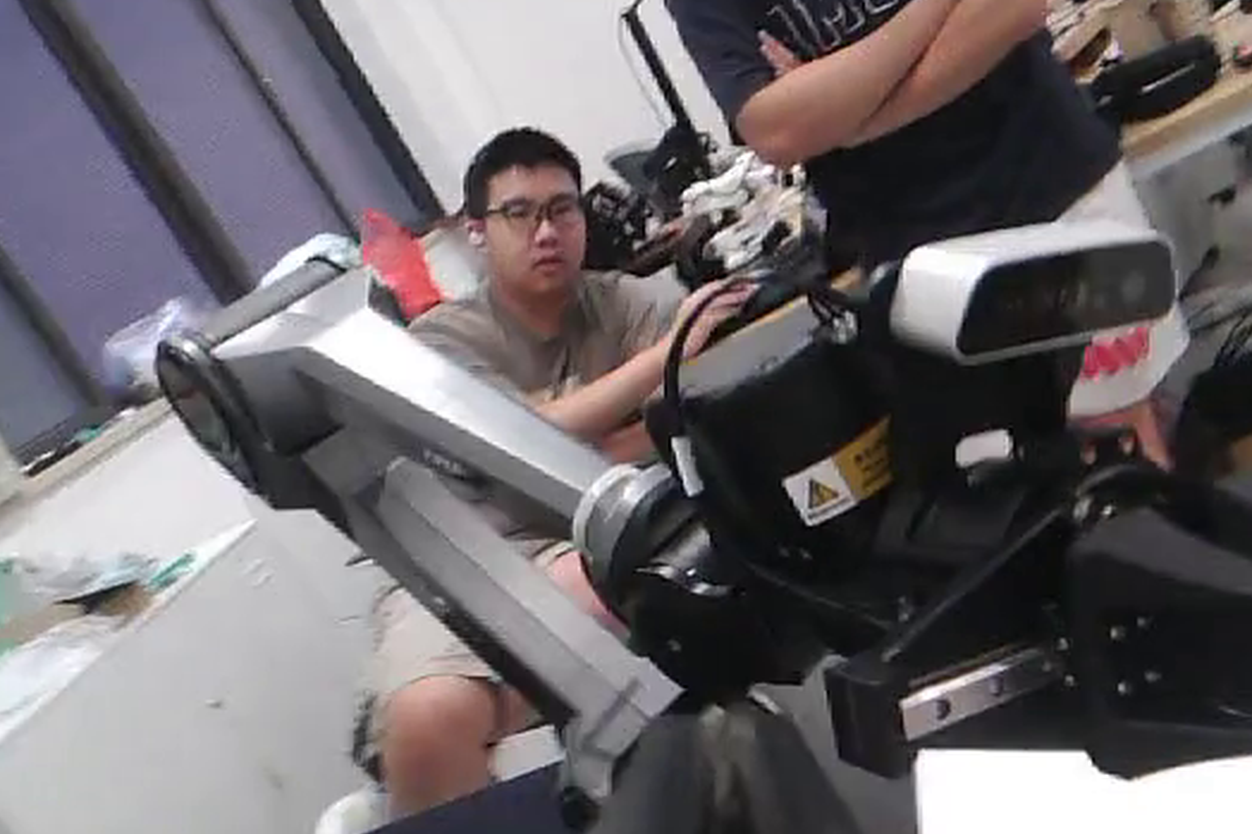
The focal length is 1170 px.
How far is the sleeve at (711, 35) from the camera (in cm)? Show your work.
True size ≈ 7.7 cm
Opposite edges: (686, 50), (748, 14)
Size in the image = sqrt((748 - 686)^2 + (50 - 14)^2) = 72 px
Depth = focal length * true size / size in the image = 1170 * 7.7 / 72 = 125.1 cm
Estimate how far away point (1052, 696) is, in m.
0.25
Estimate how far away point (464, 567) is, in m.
0.57
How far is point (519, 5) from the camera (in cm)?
369.4
